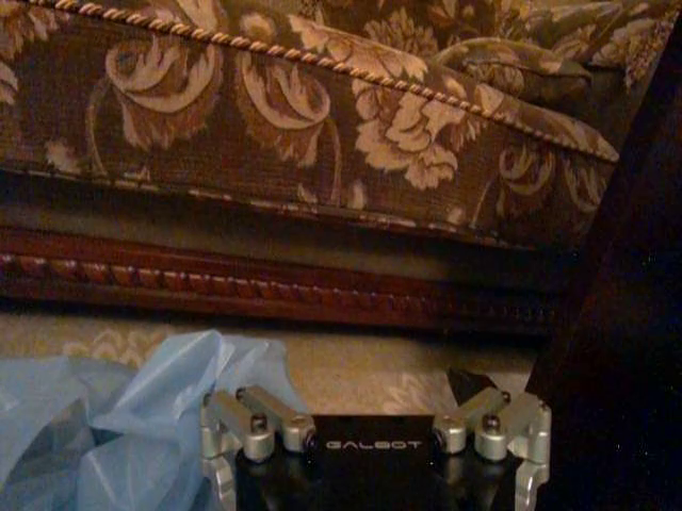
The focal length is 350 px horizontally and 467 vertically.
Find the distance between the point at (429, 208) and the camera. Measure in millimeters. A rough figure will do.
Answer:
590 millimeters
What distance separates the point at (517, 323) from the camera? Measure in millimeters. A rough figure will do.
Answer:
870 millimeters
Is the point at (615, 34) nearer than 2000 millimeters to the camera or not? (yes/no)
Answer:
Yes
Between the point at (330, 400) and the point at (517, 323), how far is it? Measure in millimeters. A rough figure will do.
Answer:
513 millimeters
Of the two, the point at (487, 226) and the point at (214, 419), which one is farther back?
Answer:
The point at (487, 226)
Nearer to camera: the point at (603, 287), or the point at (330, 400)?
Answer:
The point at (603, 287)
